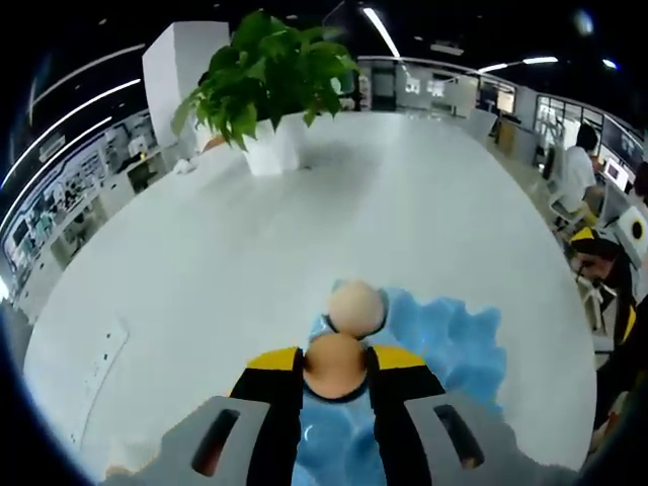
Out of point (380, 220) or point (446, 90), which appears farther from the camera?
point (446, 90)

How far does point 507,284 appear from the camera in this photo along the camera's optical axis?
187 millimetres

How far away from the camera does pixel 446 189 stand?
353 mm

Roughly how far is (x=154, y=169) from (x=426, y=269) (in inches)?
145.03

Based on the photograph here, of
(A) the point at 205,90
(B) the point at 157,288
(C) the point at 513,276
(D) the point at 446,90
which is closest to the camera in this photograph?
(C) the point at 513,276

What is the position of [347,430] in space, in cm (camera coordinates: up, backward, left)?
(-10.1, -8.6, -0.9)

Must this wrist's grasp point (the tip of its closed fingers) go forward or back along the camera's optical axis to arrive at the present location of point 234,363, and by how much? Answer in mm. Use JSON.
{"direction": "forward", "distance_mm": 28}

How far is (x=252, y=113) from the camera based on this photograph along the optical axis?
0.884 ft

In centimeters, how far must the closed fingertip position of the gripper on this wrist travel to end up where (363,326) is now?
2.5

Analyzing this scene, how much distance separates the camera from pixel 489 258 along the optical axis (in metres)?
0.220

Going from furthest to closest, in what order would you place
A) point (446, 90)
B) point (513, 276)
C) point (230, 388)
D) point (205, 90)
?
1. point (446, 90)
2. point (205, 90)
3. point (513, 276)
4. point (230, 388)

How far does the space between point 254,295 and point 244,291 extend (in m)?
0.015

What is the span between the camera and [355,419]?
90 millimetres

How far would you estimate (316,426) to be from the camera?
0.092 metres

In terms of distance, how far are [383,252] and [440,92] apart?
6.753m

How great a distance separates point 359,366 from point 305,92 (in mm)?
403

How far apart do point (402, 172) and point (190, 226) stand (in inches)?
16.68

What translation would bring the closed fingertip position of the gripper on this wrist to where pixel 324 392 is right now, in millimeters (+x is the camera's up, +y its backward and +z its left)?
(-27, 27, 1)

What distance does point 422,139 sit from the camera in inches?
25.52

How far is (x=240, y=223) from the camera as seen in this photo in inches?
12.15

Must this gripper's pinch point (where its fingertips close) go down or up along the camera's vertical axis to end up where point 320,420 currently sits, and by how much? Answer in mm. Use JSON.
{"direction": "down", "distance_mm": 50}

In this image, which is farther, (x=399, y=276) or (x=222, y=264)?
(x=222, y=264)

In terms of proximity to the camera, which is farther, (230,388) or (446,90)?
(446,90)

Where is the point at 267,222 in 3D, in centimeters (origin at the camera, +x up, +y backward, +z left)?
(3.7, -30.3, 9.3)

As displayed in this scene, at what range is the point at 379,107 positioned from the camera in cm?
513.4

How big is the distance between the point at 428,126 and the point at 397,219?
3.048 feet

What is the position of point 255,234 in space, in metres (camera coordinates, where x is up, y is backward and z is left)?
(0.019, -0.285, 0.105)
